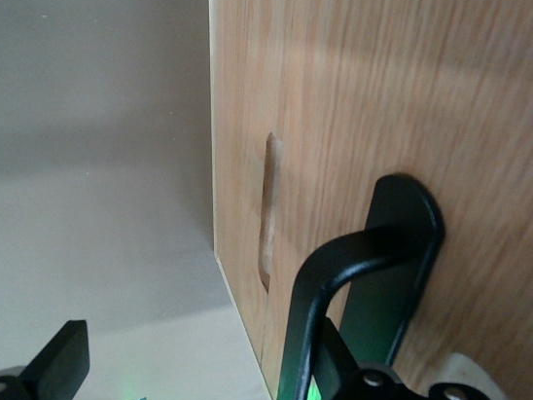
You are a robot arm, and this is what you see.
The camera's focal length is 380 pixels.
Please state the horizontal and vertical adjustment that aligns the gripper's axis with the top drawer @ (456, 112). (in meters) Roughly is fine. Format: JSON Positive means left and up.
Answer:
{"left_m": -0.07, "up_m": 0.08}
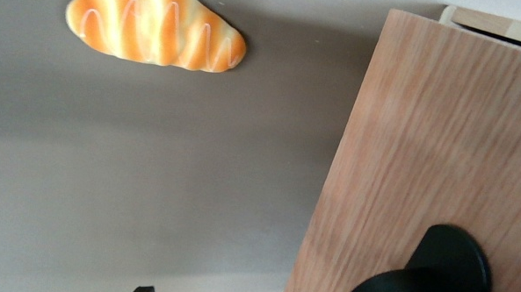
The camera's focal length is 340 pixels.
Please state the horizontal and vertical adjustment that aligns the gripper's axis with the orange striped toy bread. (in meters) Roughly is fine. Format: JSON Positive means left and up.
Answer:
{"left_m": 0.08, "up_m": 0.14}
